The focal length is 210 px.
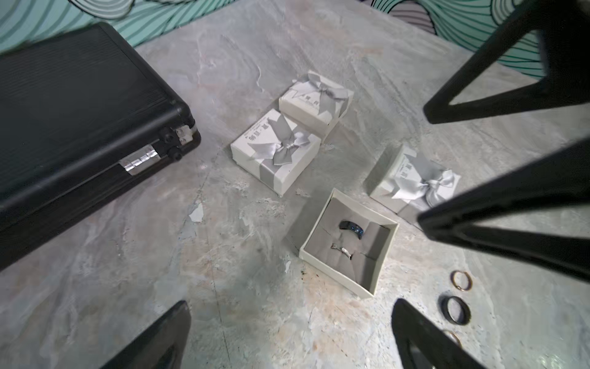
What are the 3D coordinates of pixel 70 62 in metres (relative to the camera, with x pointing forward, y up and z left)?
(0.235, 0.134, 0.251)

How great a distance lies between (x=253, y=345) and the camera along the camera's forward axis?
0.179m

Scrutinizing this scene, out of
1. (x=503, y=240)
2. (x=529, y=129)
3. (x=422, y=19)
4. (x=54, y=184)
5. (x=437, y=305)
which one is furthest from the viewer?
(x=422, y=19)

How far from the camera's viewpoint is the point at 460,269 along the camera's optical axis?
22.0 centimetres

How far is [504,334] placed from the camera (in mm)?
194

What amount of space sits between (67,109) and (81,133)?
0.126ft

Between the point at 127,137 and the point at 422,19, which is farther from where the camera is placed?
the point at 422,19

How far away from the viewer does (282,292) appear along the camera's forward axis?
0.654 ft

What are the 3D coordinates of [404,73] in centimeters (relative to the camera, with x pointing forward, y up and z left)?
(37.0, 19.2, -20.4)

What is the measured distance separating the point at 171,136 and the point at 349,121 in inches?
9.37

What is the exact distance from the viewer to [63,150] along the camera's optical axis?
0.185 meters

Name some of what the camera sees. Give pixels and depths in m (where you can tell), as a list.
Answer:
- lidless white cardboard box (335, 276): 0.193 m
- silvery ring (344, 251)
- black case (80, 111): 0.205 m
- black ring (351, 228)

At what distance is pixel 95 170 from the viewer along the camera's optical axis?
0.190m

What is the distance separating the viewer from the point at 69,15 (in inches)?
12.35

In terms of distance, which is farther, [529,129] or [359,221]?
[529,129]

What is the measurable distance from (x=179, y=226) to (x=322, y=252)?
0.505 ft

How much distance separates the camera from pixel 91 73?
230 millimetres

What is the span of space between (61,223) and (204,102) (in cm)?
20.8
